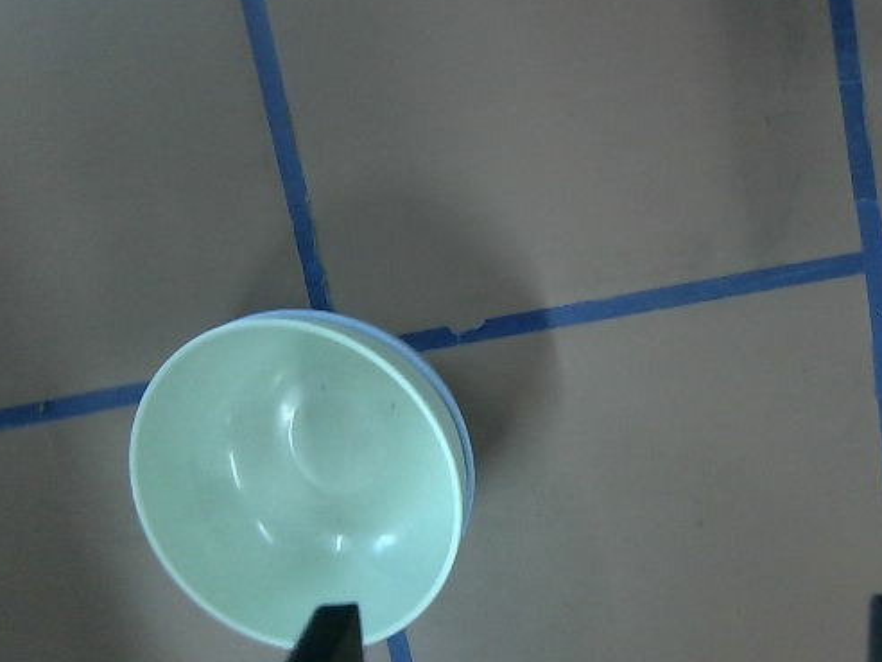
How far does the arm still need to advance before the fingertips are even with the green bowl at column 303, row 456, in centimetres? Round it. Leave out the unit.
22
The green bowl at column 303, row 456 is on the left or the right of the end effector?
left
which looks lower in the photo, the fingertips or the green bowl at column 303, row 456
the fingertips
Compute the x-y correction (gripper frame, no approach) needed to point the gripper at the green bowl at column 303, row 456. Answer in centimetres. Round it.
12 to the left, 3 down
